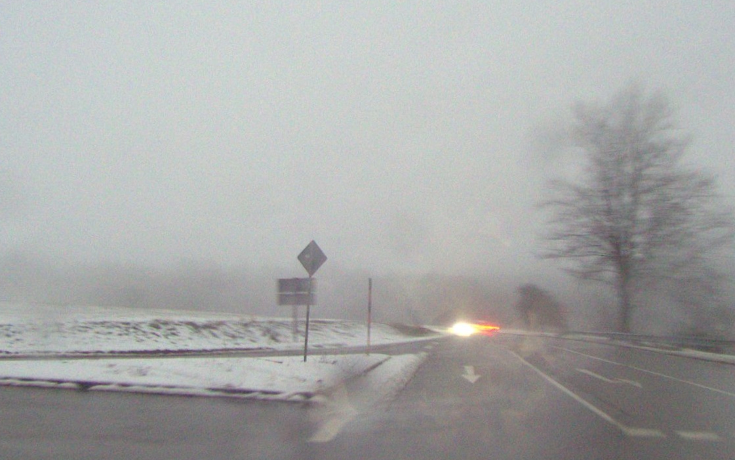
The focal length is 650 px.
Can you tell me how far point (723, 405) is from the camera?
10.0 meters

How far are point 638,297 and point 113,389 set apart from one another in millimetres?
37713

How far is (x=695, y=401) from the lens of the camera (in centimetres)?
1071

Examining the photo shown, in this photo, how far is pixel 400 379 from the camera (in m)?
12.7

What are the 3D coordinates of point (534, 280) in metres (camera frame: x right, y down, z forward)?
(15.36, 4.58, 60.04)

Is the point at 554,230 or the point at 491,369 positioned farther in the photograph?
the point at 554,230

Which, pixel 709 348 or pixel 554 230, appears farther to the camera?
pixel 554 230

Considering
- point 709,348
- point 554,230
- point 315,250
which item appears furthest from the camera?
point 554,230

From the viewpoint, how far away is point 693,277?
38703mm

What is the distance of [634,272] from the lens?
41268 mm

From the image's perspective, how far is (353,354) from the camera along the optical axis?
56.2ft

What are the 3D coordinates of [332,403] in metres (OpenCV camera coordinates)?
(-0.53, 2.47, 9.39)

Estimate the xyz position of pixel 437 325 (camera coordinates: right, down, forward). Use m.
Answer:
(6.52, 8.68, 60.28)

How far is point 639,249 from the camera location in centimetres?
4052

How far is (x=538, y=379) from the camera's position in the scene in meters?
13.6

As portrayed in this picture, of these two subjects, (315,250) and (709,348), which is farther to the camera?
(709,348)

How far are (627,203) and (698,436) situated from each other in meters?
37.8

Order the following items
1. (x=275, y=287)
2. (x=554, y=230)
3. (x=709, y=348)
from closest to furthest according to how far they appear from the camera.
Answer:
1. (x=709, y=348)
2. (x=275, y=287)
3. (x=554, y=230)

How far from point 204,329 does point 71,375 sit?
18.0m

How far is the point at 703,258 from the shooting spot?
3988 centimetres

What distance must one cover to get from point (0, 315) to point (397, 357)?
18.3 meters

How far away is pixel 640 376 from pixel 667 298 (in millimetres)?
27971

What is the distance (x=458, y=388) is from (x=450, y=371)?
3.32m
